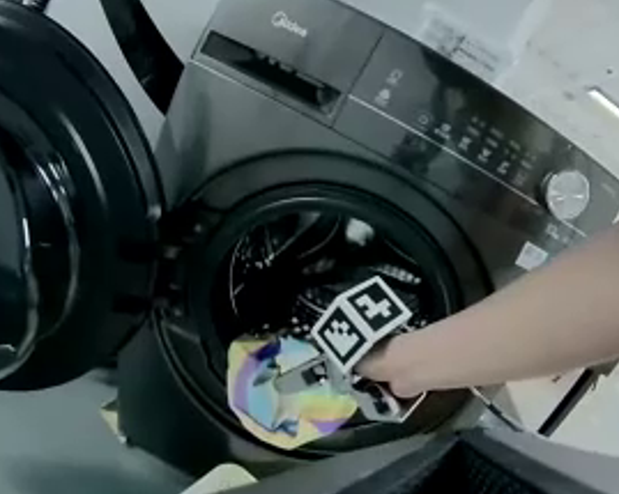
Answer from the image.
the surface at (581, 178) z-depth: 32.6 centimeters.
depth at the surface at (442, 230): 40.3 centimeters.
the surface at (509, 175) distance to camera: 35.7 centimeters.
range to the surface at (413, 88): 35.9 centimeters.
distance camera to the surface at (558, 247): 36.8 centimeters.
